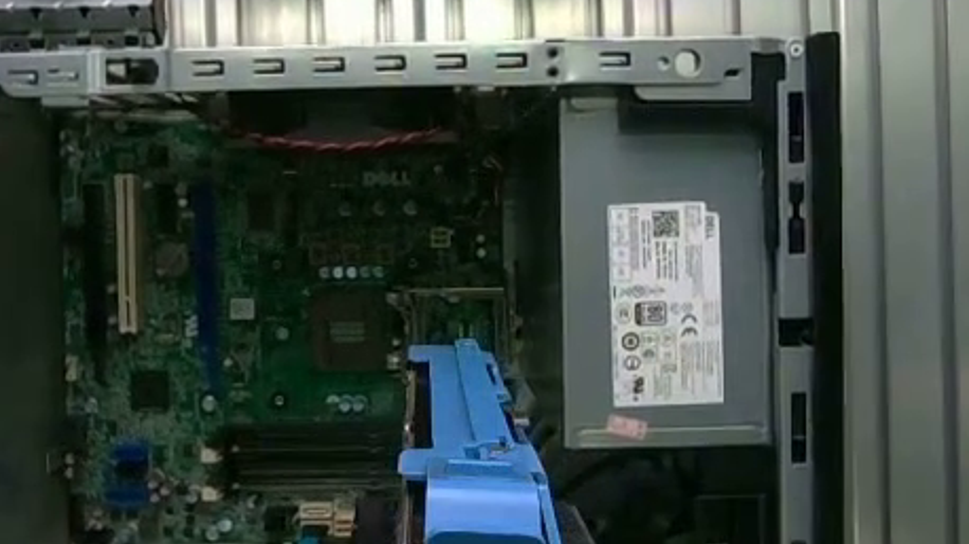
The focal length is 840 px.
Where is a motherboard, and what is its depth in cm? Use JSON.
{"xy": [295, 307], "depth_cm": 46.2}
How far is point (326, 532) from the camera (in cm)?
45.8
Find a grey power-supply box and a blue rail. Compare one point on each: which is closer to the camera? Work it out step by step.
Grey power-supply box: pixel (673, 307), depth ~ 32.0 cm
Blue rail: pixel (472, 506), depth ~ 12.3 cm
Comparison: 12.3 < 32.0
Closer to the camera: blue rail
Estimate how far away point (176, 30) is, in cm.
47.8
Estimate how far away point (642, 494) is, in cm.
47.1
